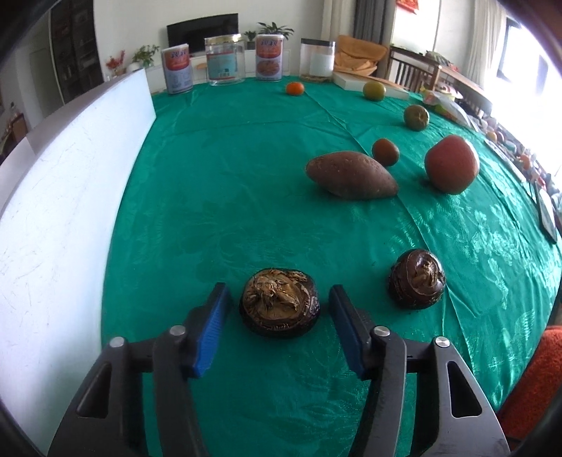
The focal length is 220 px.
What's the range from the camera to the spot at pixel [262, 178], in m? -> 0.188
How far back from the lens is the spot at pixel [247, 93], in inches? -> 13.7
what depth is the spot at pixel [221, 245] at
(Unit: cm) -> 14.4
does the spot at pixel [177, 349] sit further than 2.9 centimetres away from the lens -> Yes
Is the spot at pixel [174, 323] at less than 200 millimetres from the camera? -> Yes
